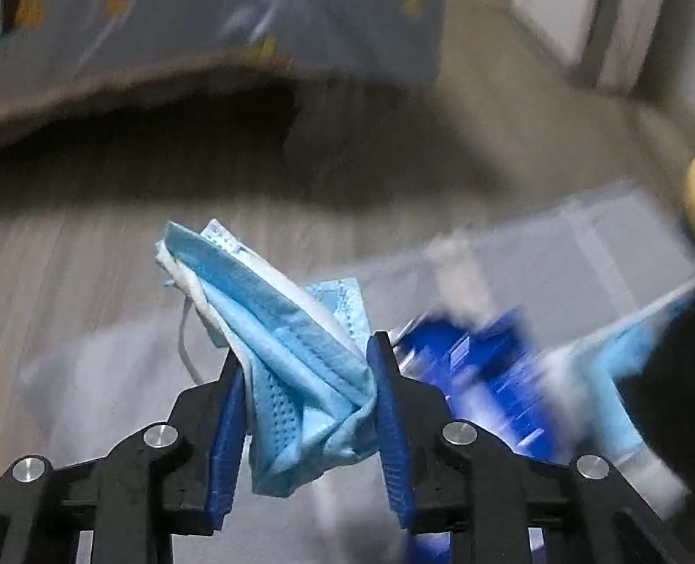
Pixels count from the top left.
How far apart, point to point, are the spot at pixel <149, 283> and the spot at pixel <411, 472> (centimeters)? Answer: My estimate is 58.3cm.
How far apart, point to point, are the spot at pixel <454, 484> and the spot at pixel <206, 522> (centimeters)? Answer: My estimate is 4.4cm.
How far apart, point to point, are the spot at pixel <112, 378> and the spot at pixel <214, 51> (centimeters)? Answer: My estimate is 46.0cm.
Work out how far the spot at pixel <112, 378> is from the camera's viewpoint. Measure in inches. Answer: Somewhere near 10.3in.
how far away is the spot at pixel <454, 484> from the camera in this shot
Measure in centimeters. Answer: Roughly 7.3cm from the viewpoint.
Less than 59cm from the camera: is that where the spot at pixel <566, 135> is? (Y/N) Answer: N
